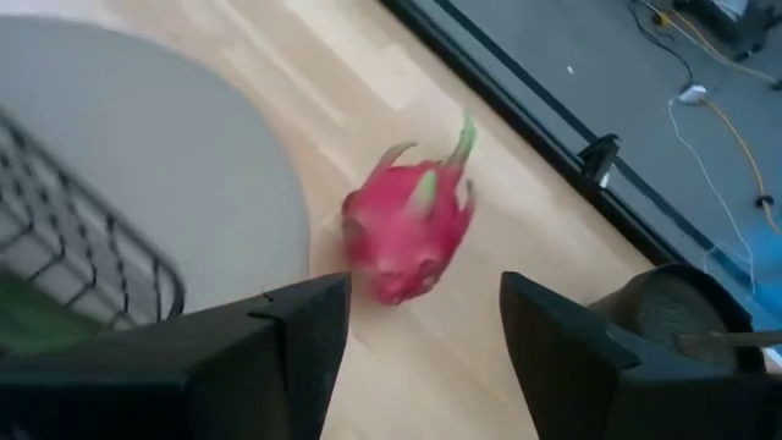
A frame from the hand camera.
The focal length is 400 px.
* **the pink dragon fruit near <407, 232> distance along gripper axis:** 5.8 inches
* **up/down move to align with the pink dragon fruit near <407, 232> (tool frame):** 1.8 inches down
